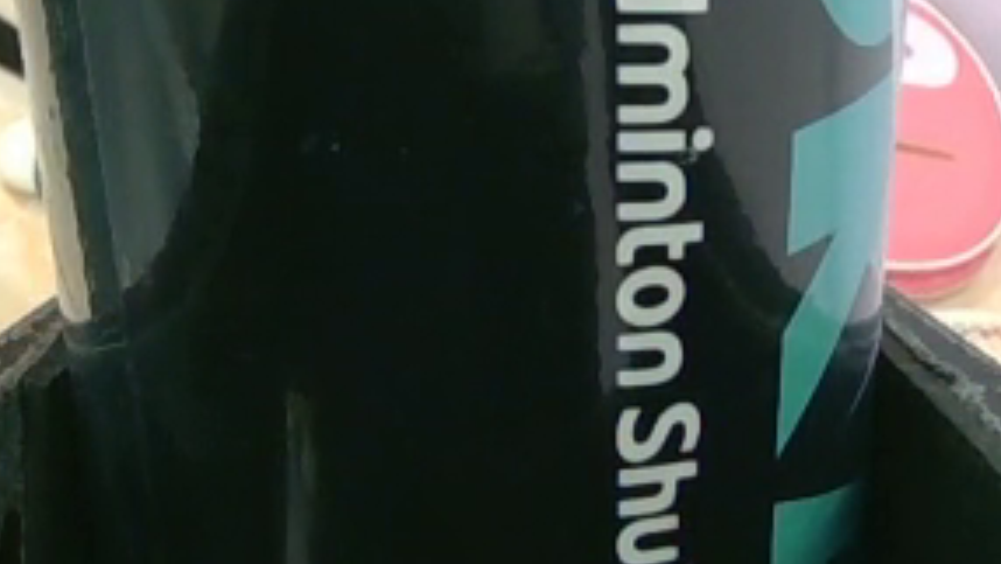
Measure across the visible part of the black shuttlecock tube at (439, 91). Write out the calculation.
Physical span ≈ 5.9 cm
Edges: (36, 91), (894, 91)
Span in the image = 894 - 36 = 858 px
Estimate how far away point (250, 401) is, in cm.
8.9
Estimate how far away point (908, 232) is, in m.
0.607
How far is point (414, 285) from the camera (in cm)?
8.4
